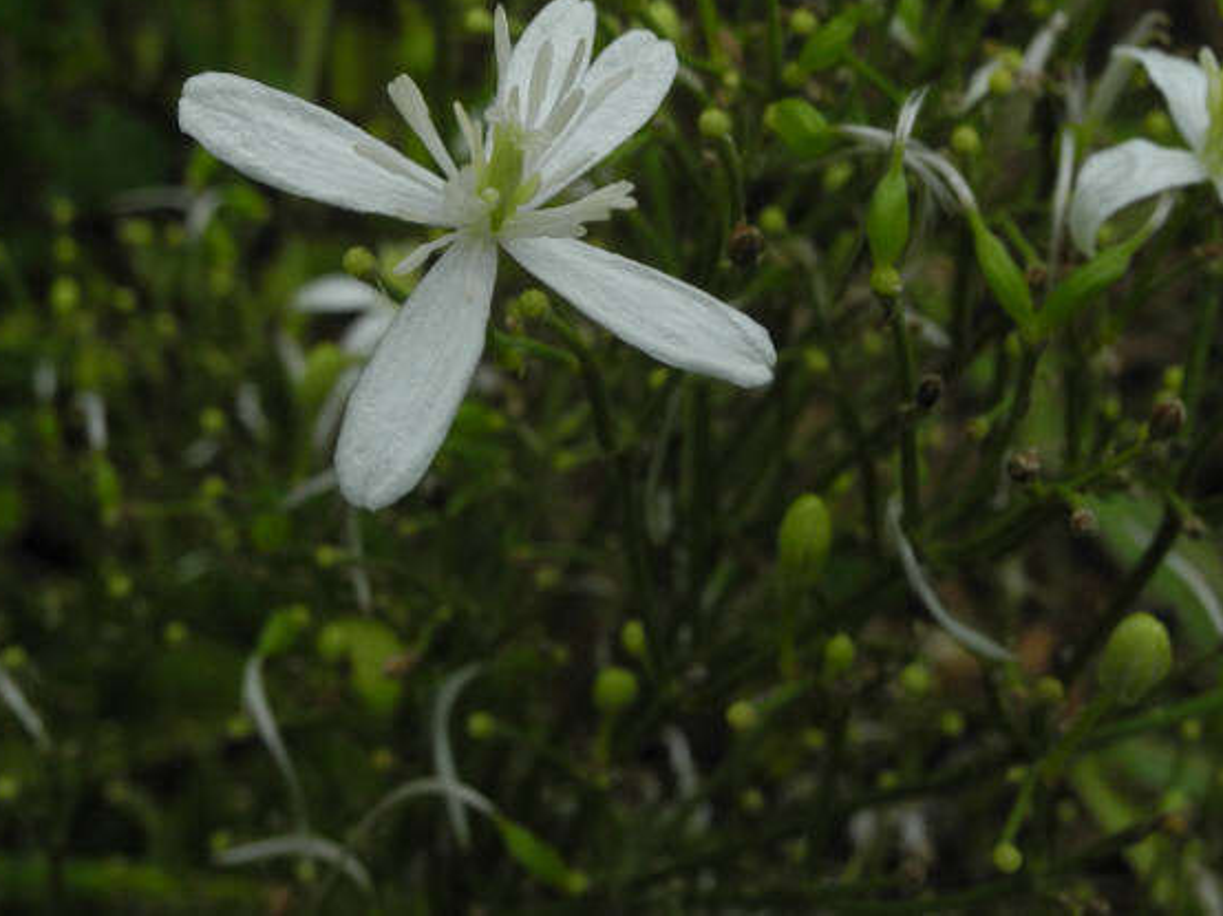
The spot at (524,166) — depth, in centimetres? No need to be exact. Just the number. 11
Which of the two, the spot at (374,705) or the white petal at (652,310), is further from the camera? spot at (374,705)
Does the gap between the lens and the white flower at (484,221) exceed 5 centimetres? yes
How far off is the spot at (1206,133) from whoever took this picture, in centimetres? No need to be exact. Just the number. 13
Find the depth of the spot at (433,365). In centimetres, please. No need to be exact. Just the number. 11
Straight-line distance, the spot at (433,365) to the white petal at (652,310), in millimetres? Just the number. 9
